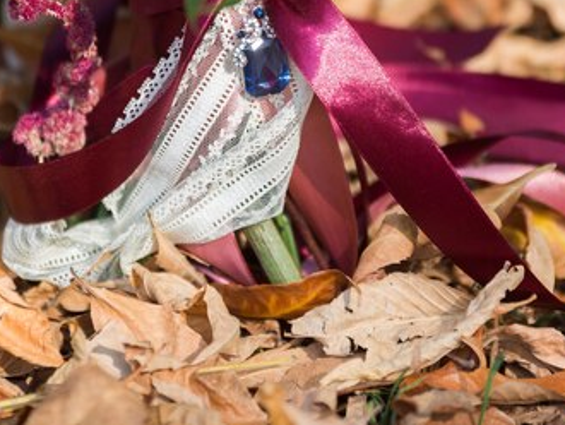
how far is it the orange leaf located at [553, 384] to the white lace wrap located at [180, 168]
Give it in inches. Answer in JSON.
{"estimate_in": 6.1}
